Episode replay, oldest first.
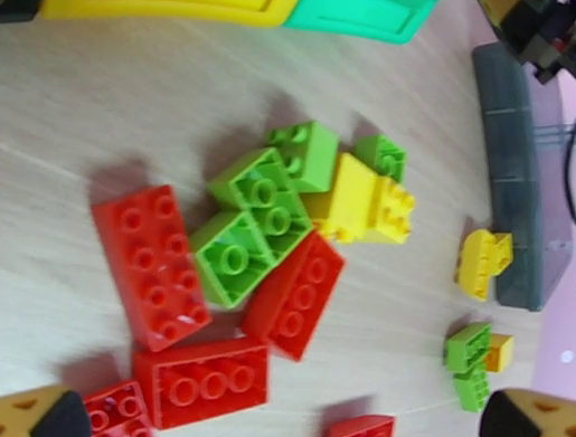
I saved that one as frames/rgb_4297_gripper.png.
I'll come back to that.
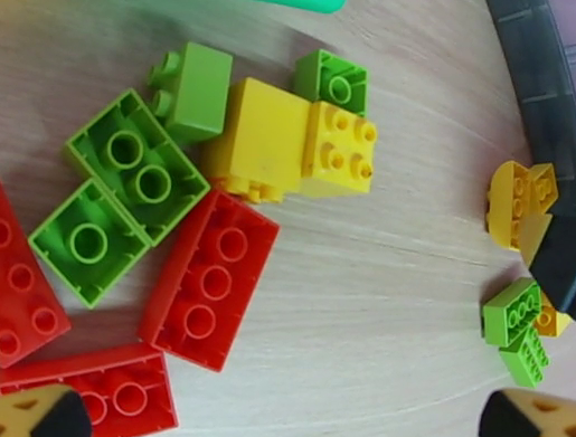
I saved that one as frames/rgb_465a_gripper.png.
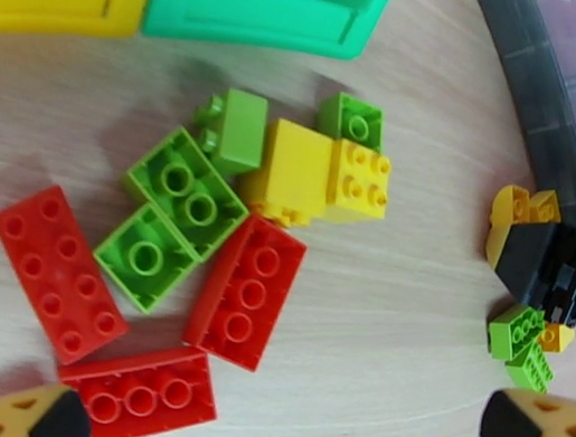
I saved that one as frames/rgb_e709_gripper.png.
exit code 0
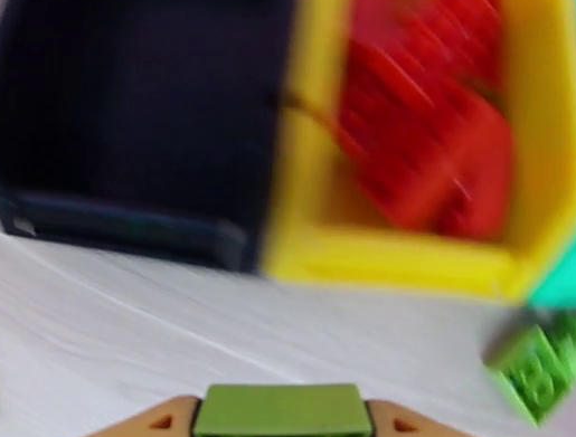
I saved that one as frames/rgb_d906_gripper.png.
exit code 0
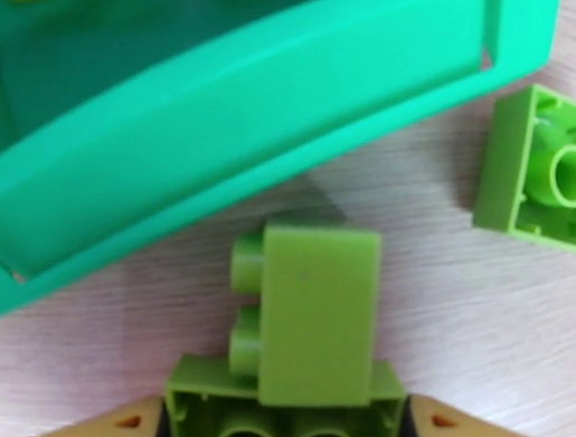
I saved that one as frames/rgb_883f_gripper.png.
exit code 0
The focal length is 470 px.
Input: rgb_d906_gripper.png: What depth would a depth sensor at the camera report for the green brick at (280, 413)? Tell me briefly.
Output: The camera is 7.3 centimetres from the green brick at (280, 413).
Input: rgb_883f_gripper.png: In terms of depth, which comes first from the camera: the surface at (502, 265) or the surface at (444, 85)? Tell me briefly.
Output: The surface at (444, 85) is nearer the lens.
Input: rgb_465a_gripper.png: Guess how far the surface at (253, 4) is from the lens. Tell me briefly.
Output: Depth: 21.2 centimetres.
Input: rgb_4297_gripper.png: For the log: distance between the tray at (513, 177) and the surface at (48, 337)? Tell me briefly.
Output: ~44.6 centimetres
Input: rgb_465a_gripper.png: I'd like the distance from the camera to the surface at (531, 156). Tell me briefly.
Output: Approximately 37.4 centimetres.
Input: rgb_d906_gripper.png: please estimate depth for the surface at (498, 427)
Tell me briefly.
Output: Depth: 22.7 centimetres.
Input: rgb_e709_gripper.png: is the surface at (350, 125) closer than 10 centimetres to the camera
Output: no
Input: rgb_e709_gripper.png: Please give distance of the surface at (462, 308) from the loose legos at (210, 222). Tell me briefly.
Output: Estimated: 21.2 centimetres.
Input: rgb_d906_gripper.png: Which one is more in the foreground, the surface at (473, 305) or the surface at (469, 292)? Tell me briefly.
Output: The surface at (469, 292) is nearer.
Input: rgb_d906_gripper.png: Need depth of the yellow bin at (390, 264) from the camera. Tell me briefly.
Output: It's 18.4 centimetres away.
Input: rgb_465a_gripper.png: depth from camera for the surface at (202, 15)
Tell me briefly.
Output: It's roughly 19.7 centimetres from the lens.
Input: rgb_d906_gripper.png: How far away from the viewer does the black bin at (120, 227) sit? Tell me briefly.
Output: Depth: 17.5 centimetres.
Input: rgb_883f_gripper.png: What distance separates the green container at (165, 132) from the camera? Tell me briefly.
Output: Somewhere near 6.2 centimetres.
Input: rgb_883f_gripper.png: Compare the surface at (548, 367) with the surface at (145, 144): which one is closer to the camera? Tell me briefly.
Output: The surface at (145, 144) is closer.
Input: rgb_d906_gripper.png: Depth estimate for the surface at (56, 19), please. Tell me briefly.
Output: The surface at (56, 19) sits about 17.8 centimetres away.
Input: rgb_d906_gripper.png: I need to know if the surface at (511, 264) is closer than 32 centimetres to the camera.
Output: yes
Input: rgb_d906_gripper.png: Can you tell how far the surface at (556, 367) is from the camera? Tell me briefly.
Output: Estimated at 20.6 centimetres.
